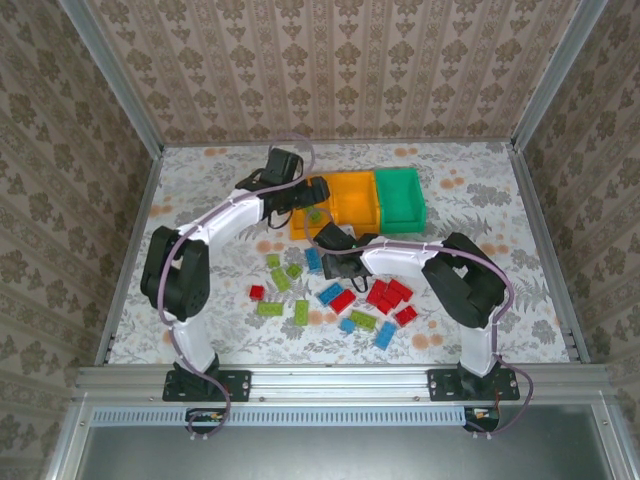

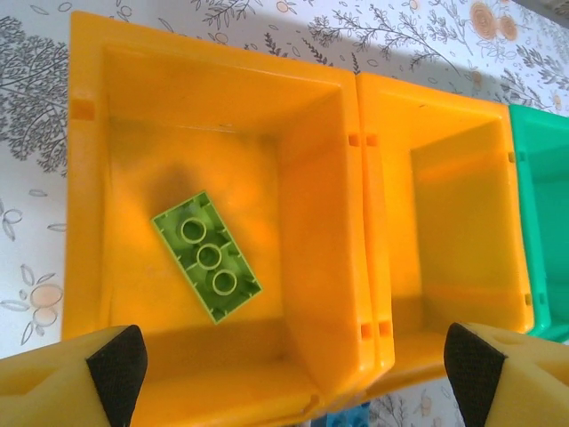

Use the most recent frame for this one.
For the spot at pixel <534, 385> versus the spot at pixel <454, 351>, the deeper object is the spot at pixel <454, 351>.
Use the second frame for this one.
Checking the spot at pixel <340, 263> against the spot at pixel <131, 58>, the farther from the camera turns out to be the spot at pixel <340, 263>.
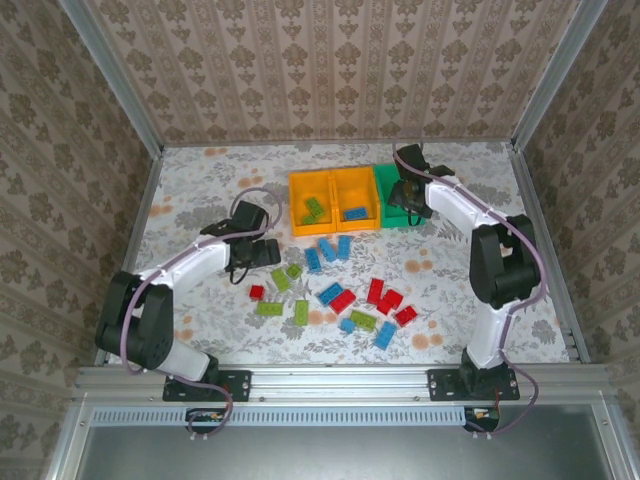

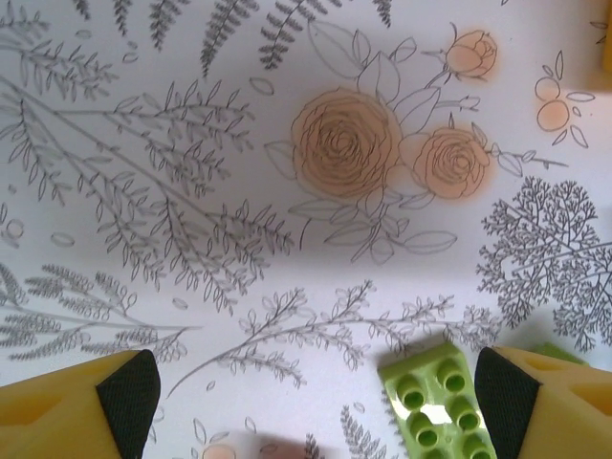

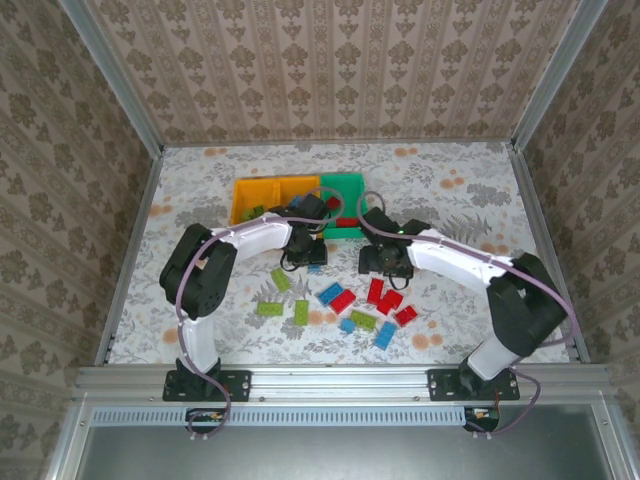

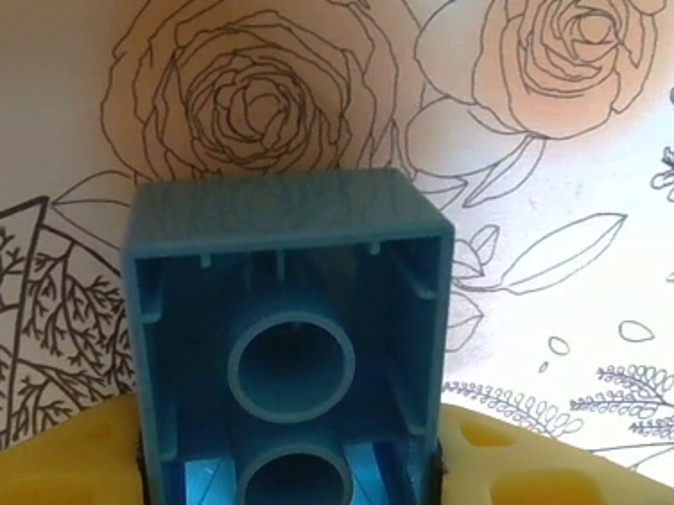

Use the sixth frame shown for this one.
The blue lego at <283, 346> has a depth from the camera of 8.1 cm.
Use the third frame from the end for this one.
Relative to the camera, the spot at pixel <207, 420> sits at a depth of 14.3 cm.
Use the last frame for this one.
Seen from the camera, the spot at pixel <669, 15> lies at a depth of 9.5 cm.
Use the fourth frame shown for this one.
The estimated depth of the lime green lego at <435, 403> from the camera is 13.8 cm.
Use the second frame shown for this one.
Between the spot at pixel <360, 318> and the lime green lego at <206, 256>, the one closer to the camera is the spot at pixel <360, 318>.
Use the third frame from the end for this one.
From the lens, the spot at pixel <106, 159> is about 13.1 cm away.
